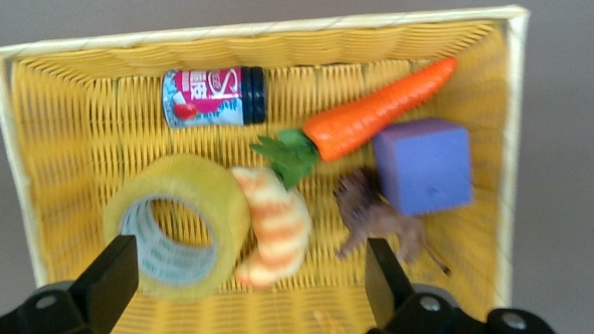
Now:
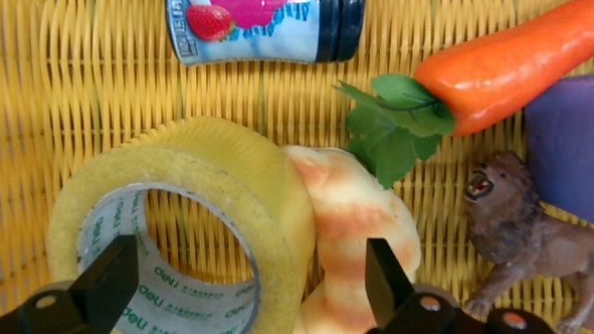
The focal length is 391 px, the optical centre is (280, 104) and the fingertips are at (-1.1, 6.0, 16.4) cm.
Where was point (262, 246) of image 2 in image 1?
[216, 226]
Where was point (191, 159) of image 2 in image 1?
[178, 183]
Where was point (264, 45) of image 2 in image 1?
[215, 120]
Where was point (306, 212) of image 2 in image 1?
[242, 207]
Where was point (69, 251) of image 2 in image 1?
[114, 232]
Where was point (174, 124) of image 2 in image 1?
[167, 161]
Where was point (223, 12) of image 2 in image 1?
[192, 107]
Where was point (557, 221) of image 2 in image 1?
[386, 207]
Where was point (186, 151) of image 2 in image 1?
[175, 179]
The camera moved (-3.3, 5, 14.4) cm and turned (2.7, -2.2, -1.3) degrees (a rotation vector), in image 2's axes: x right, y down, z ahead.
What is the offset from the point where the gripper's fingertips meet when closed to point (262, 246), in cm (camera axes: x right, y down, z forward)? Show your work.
Same point in image 1: (216, 226)
Lens distortion: small
With the camera's turn undone = (216, 226) rotated by (-2.7, 2.2, 1.3) degrees = (227, 244)
Parallax in x = 227 - 262 = -35 px
Pixels from centre = 227 - 280 = -53 px
Depth = (focal length * move right - pixels from centre * move ahead) / parallax = (391 * (-3.3) - (-53) * 14.4) / (-35) = (-1290.3 - (-763.2)) / (-35) = -527.1 / (-35) = 15.1 cm
Right of the camera = (x - centre x) * depth / focal length = (262 - 280) * 15.1 / 391 = -0.7 cm
Down from the camera = (y - centre y) * depth / focal length = (246 - 104) * 15.1 / 391 = 5.5 cm
From the fingertips = (right, down, depth) - fingertips = (-0.7, 5.5, 15.1) - (-1.1, 6.0, 16.4) = (0.4, -0.5, -1.3) cm
Is that point where the fingertips would close? yes
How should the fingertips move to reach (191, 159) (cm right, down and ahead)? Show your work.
Same point in image 1: (178, 183)
Lens distortion: small
With the camera's turn undone = (178, 183) rotated by (-2.7, 2.2, 1.3) degrees = (191, 199)
Parallax in y = 199 - 159 = 40 px
Pixels from centre = 199 - 104 = 95 px
Depth = (focal length * move down - pixels from centre * move ahead) / parallax = (391 * 5 - 95 * 14.4) / 40 = (1955 - 1368) / 40 = 587 / 40 = 14.7 cm
Right of the camera = (x - centre x) * depth / focal length = (191 - 280) * 14.7 / 391 = -3.3 cm
Down from the camera = (y - centre y) * depth / focal length = (159 - 104) * 14.7 / 391 = 2.1 cm
From the fingertips = (right, down, depth) - fingertips = (-3.3, 2.1, 14.7) - (-1.1, 6.0, 16.4) = (-2.2, -3.9, -1.7) cm
Is that point where the fingertips would close? no
